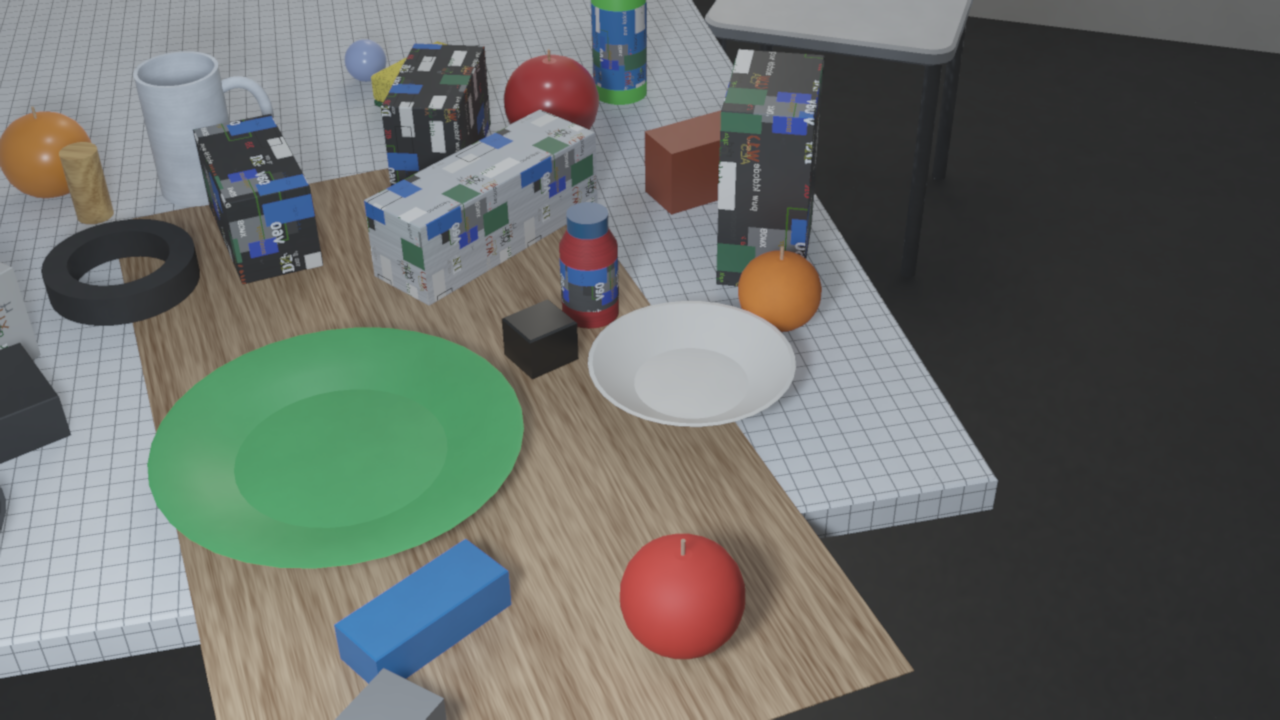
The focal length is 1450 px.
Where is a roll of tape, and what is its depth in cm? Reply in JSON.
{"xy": [127, 295], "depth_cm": 106.4}
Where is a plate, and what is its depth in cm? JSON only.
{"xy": [691, 363], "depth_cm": 102.6}
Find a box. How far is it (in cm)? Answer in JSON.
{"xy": [435, 107], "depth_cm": 118.1}
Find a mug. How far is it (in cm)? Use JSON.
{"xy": [185, 115], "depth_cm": 116.2}
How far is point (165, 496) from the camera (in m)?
0.897
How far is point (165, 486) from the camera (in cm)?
90.6
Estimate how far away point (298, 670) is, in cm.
80.9
